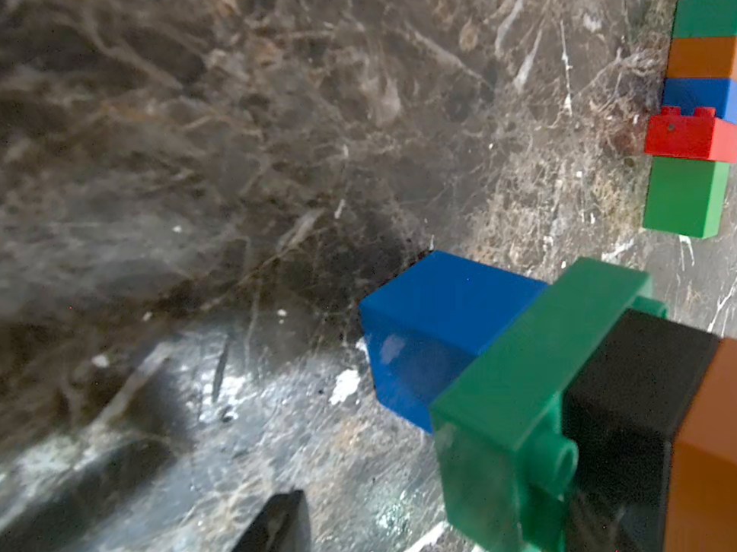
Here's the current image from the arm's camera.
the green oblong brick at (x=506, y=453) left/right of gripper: Right
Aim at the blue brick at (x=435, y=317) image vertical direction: Up
